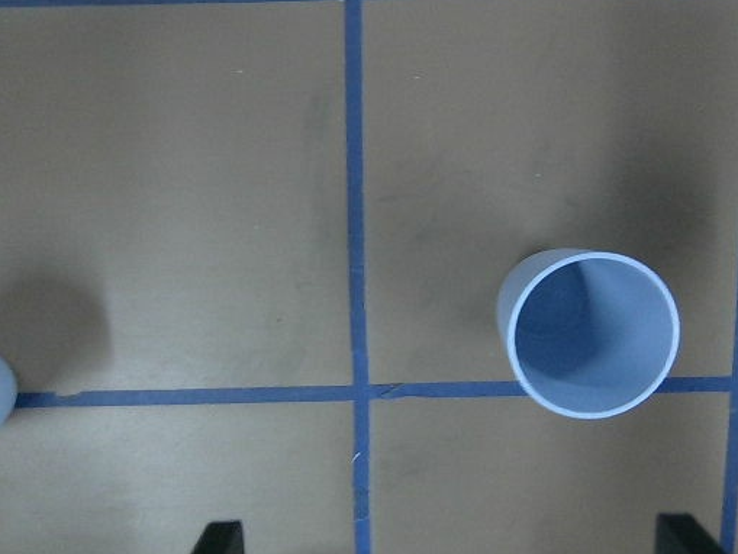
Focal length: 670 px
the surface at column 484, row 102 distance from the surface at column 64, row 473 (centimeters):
34.7
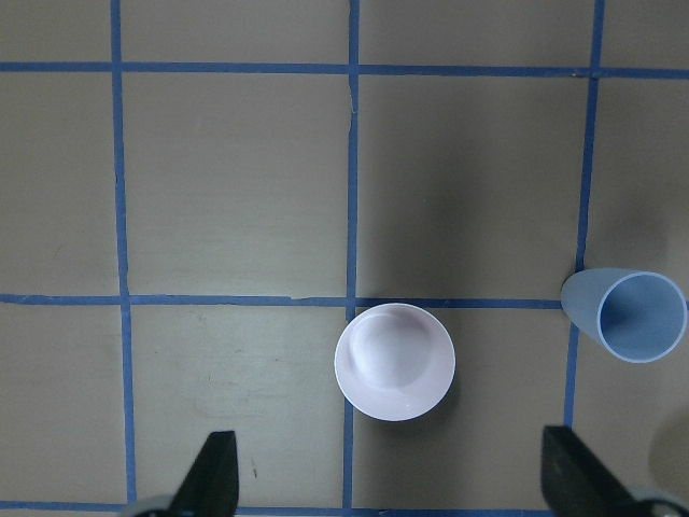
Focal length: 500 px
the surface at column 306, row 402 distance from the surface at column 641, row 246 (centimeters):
39.2
